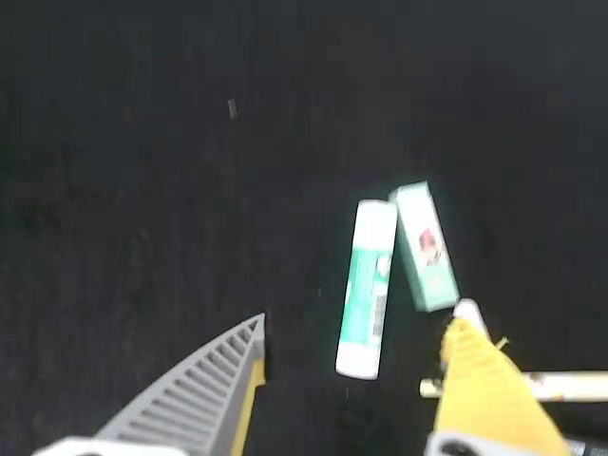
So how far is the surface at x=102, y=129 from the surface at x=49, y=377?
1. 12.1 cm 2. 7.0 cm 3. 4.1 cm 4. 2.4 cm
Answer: 1. 12.1 cm
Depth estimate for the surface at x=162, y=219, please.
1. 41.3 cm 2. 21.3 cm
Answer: 2. 21.3 cm
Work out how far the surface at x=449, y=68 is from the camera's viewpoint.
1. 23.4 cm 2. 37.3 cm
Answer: 1. 23.4 cm
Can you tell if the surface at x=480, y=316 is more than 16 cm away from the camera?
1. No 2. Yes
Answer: 2. Yes
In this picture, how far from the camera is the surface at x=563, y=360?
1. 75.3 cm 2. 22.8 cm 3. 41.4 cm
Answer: 2. 22.8 cm
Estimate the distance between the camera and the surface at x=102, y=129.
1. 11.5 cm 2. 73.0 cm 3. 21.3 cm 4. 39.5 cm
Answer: 3. 21.3 cm
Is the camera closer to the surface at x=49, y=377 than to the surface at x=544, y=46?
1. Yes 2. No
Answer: 1. Yes
